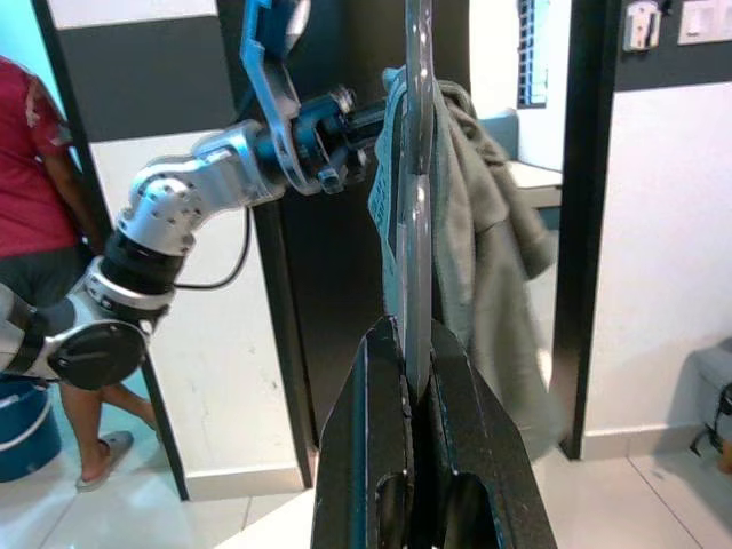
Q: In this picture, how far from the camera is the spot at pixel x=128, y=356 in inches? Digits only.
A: 14.8
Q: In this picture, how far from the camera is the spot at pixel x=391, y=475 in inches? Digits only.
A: 2.4
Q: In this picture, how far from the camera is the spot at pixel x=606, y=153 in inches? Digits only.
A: 38.3
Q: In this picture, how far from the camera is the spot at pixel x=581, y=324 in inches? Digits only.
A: 41.7
